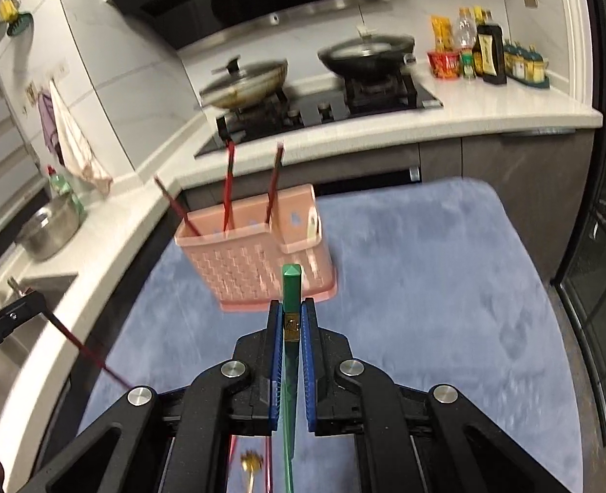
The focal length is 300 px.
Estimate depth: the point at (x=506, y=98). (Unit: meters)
It's about 0.668 meters away.

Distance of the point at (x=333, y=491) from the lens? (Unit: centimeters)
Estimated at 23.1 centimeters.

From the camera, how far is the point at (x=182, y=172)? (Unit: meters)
It's 0.824 meters away.

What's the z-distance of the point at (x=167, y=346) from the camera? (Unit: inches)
It's about 16.9 inches away.

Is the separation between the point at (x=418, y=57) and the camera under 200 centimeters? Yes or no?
Yes

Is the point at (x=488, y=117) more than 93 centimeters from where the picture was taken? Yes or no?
No

